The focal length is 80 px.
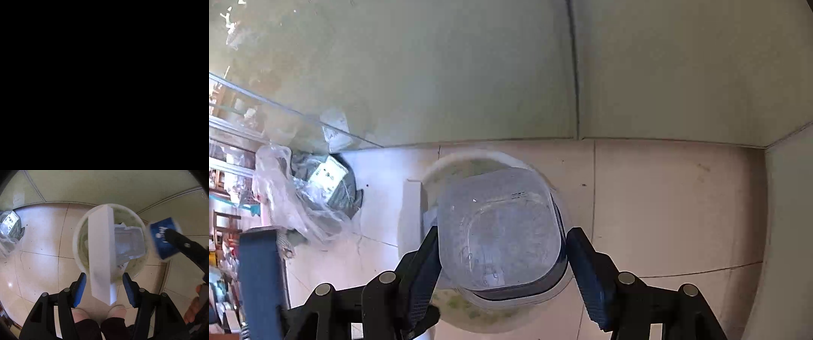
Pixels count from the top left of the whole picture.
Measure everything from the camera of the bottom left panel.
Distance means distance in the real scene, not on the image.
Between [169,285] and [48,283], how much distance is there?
663mm

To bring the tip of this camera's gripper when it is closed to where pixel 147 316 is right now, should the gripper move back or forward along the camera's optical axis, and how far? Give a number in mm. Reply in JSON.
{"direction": "back", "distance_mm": 92}

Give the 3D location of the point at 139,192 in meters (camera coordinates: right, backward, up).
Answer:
(0.087, -0.141, 0.157)

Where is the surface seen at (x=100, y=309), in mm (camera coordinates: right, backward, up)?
(-20, -334, -268)

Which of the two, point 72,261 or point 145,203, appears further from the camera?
point 72,261

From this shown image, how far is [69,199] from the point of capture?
0.686 ft

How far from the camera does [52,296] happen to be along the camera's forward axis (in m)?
0.061

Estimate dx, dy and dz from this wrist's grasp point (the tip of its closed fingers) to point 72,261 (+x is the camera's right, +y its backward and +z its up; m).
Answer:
(-0.114, -0.137, 0.013)

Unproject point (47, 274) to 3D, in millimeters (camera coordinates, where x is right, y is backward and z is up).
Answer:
(-220, -244, -76)

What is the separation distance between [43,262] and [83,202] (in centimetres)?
26.1

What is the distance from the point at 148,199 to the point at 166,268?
1.489 ft

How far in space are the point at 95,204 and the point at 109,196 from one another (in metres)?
0.072

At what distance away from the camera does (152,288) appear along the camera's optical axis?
39.5 cm

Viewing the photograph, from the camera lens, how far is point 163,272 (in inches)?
15.92

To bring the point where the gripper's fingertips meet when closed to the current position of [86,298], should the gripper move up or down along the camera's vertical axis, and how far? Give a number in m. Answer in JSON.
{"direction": "down", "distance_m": 0.158}

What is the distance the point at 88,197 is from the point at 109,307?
1.567 ft

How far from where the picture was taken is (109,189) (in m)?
0.158

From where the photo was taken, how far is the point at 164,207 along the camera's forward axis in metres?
0.163

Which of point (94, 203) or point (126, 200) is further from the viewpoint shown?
point (94, 203)

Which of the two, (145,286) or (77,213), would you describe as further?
(145,286)

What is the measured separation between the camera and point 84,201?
22.4 cm

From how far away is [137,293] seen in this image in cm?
6.6

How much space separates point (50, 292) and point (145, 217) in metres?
0.492

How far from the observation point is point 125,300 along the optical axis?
0.367m

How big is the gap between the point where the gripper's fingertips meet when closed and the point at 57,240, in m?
0.215

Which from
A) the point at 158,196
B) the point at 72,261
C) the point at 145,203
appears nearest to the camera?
the point at 158,196

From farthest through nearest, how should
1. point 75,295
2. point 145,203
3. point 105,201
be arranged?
point 105,201 > point 145,203 > point 75,295
